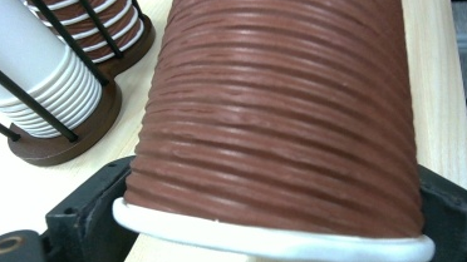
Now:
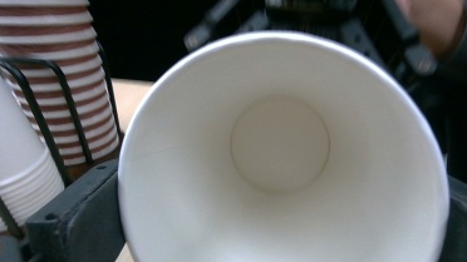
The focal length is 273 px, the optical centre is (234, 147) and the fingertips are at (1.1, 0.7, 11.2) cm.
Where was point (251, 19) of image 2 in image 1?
out of view
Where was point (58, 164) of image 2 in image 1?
[85, 62]
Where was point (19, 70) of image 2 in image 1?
out of view
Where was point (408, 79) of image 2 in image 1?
out of view
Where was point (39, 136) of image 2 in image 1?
[55, 33]
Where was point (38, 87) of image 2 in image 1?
out of view
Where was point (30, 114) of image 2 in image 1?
[35, 9]
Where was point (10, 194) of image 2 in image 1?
[48, 100]
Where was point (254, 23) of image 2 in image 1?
out of view
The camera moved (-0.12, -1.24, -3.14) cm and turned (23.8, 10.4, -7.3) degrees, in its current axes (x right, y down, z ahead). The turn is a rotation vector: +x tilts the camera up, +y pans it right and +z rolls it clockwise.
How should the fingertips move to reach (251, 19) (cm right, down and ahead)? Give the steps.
In image 1: out of view, so can't triangulate
Depth by eye ≈ 15.5 cm
Right of the camera = (x − centre x) × depth / focal length = (251 − 234) × 15.5 / 273 = 1.0 cm
Down from the camera = (y − centre y) × depth / focal length = (19 − 147) × 15.5 / 273 = -7.3 cm
From the fingertips = (right, down, depth) − fingertips = (1.0, -7.3, 15.5) − (1.1, 0.7, 11.2) = (-0.1, -8.0, 4.3) cm
Would the fingertips close on that exact spot? no
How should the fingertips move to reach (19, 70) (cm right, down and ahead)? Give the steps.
In image 1: out of view, so can't triangulate
Depth by eye ≈ 21.3 cm
Right of the camera ≈ -17.0 cm
Down from the camera ≈ -6.1 cm
From the fingertips = (right, down, depth) − fingertips = (-17.0, -6.1, 21.3) − (1.1, 0.7, 11.2) = (-18.1, -6.8, 10.1) cm
Would the fingertips close on that exact spot? no
